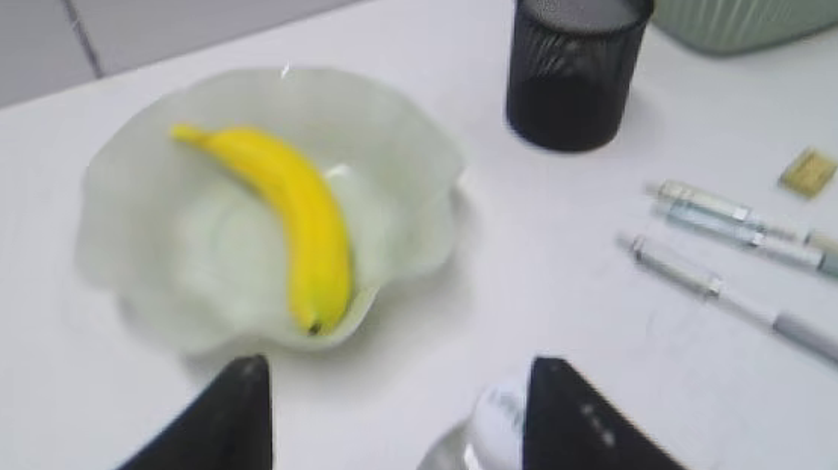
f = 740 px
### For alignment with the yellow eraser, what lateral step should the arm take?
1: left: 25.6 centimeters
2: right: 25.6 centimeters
2

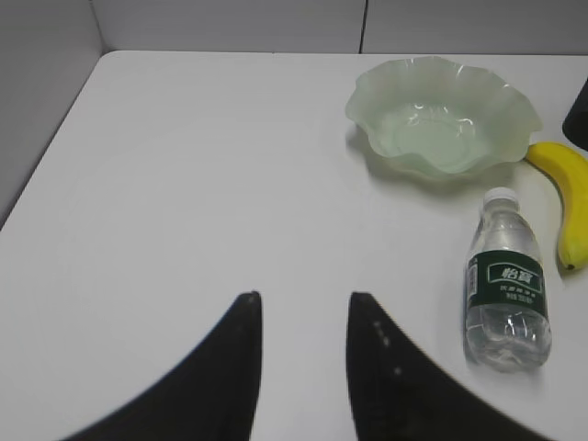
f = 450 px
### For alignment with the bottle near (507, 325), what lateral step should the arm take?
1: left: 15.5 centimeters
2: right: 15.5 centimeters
2

